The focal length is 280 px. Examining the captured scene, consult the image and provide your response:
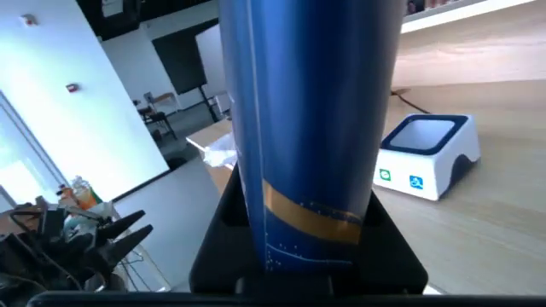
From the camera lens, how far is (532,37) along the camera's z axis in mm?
472

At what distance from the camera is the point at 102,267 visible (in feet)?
1.55

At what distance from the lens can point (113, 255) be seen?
0.50m

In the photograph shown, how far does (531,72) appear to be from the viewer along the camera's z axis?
49.4 cm

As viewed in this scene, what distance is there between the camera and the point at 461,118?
308mm

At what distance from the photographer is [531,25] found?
46.5cm

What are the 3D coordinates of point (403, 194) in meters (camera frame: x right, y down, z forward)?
(0.158, 0.050, 0.339)

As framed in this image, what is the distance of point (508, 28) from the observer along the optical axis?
491mm

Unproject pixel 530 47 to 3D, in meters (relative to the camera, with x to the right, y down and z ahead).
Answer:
(0.444, -0.184, 0.481)

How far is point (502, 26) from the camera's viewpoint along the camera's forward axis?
0.50 meters

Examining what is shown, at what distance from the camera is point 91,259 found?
0.47 m
